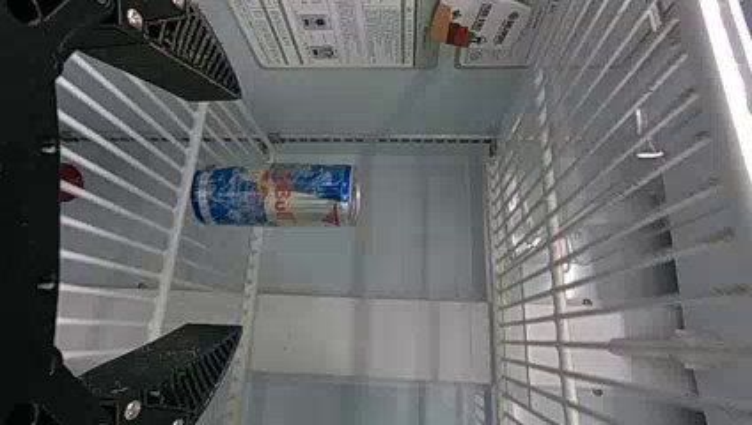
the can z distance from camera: 301 mm
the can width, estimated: 49 mm
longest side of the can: 134 mm
